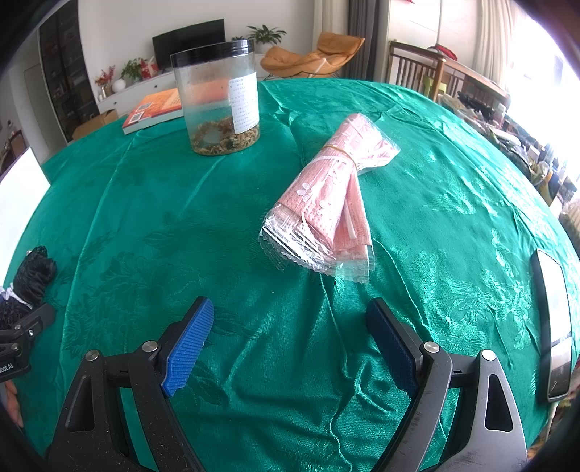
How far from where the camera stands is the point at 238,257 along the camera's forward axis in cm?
13.9

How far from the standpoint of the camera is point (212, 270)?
0.133 meters

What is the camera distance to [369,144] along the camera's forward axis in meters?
0.177

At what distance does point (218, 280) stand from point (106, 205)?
0.555ft

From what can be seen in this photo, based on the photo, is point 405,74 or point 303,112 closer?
point 303,112

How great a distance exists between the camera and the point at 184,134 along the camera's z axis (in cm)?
25.8

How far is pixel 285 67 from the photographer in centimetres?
138.9

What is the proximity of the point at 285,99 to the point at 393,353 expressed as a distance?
38.1 cm

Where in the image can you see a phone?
(552, 323)

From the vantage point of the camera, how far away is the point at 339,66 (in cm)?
146.3

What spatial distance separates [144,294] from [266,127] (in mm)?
225

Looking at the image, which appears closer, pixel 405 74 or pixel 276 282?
pixel 276 282

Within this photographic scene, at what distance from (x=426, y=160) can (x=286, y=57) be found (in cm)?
198.8

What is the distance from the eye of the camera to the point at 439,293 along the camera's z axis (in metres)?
0.119

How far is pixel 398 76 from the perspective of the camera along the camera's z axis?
1.541 m

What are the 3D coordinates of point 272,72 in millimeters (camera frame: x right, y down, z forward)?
(-124, -1389, 1468)

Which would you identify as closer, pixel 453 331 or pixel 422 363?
pixel 422 363

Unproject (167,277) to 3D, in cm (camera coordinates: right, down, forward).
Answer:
(-7.8, 2.4, 13.0)
